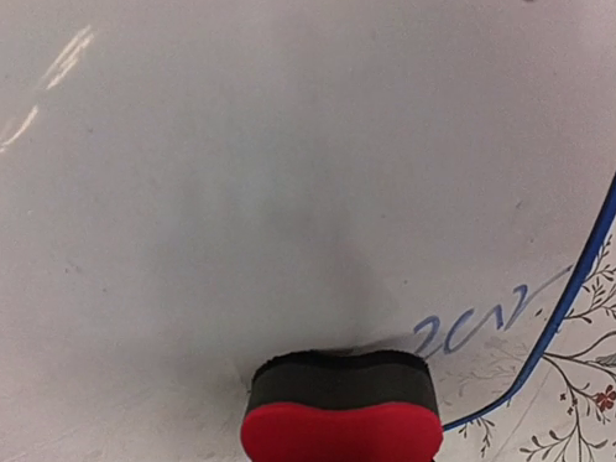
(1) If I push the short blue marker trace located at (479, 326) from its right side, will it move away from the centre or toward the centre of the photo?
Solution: toward the centre
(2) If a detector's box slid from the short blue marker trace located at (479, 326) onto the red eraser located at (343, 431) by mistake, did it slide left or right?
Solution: left
